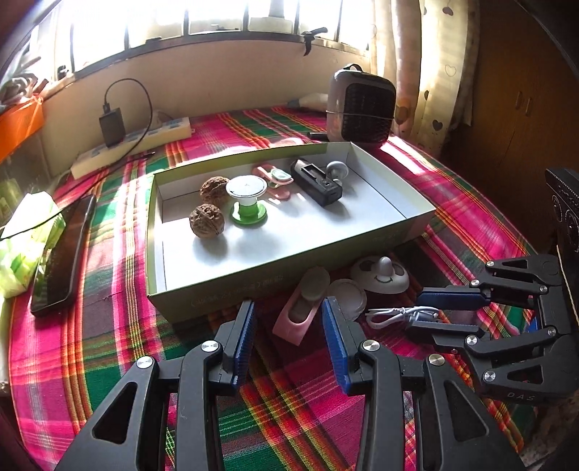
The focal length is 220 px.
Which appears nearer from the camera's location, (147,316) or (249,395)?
(249,395)

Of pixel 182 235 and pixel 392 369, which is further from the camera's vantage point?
pixel 182 235

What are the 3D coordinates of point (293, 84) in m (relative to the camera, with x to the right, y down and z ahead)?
(0.012, -0.434, 0.484)

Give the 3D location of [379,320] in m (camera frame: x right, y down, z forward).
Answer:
(0.062, 0.051, 0.139)

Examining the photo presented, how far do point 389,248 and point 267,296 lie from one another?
11.5cm

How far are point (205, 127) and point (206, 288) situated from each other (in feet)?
1.29

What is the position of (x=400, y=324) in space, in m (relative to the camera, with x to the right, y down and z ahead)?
(0.081, 0.057, 0.140)

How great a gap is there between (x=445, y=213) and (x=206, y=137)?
39.5 centimetres

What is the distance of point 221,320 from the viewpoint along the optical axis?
135 mm

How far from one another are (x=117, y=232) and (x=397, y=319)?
260 mm

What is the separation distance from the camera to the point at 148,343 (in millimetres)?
116

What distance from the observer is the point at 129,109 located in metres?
0.33

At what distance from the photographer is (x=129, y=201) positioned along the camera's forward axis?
0.21 metres

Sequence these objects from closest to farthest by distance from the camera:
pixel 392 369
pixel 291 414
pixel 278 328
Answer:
1. pixel 392 369
2. pixel 291 414
3. pixel 278 328

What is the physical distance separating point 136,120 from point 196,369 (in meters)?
0.54

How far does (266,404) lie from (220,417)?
2.8 centimetres

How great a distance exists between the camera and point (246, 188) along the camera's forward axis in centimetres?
17.6

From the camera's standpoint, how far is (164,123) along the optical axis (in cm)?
34.4

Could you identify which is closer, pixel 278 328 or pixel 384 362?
pixel 384 362

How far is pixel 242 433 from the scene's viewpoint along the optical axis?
0.09 metres

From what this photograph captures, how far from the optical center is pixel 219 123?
1.323 ft

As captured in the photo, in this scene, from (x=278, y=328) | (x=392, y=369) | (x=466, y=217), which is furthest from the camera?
(x=466, y=217)

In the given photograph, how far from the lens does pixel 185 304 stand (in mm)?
117
